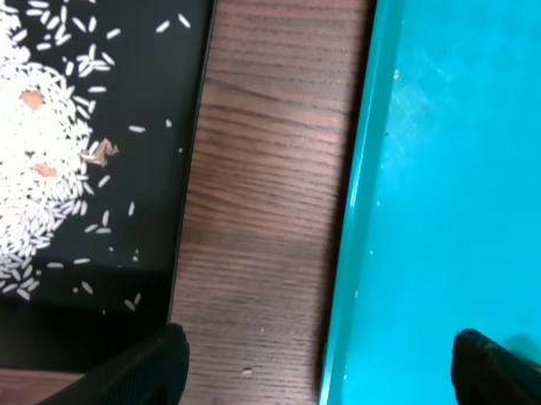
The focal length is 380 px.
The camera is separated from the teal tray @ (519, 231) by 20.8 cm.
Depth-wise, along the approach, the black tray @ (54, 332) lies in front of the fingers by 5.9 cm.
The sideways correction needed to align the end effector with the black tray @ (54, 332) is 12.3 cm left.
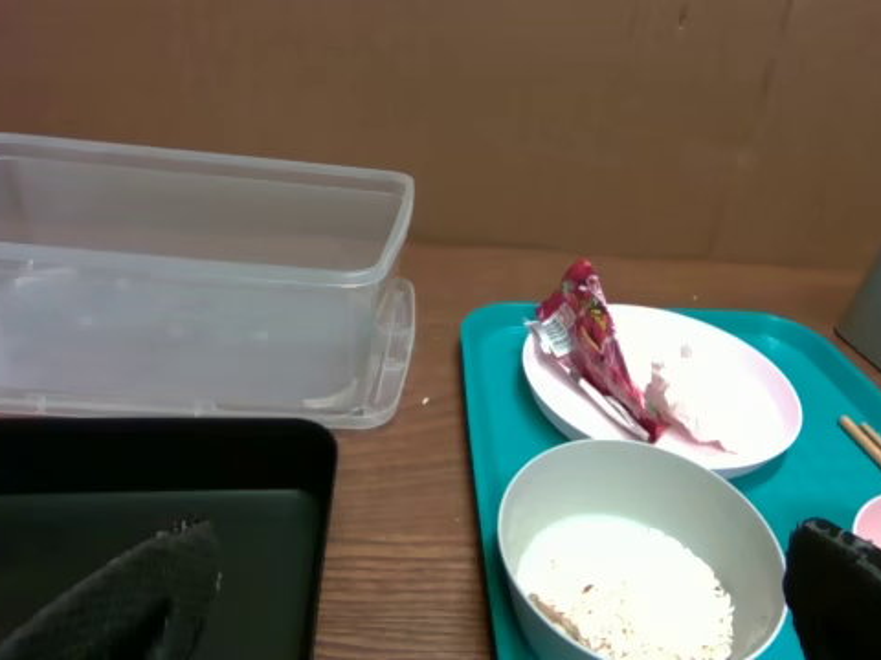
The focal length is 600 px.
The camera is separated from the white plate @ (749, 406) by 41.0 cm.
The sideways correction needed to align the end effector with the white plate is 16.9 cm right.
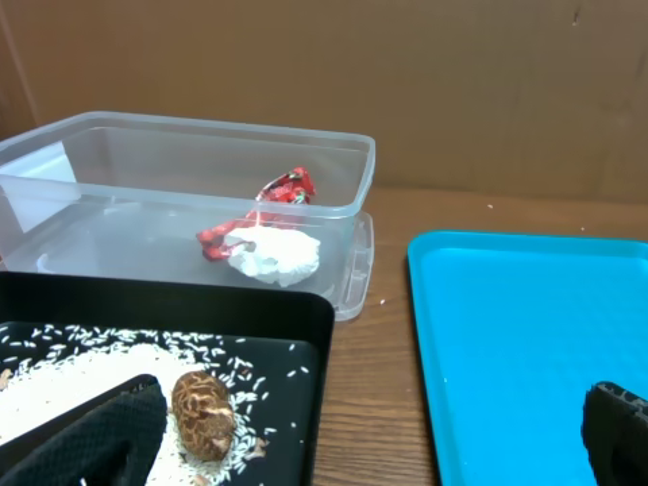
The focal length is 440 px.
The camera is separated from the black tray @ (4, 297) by 32.2 cm.
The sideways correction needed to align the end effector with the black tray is 27.6 cm left.
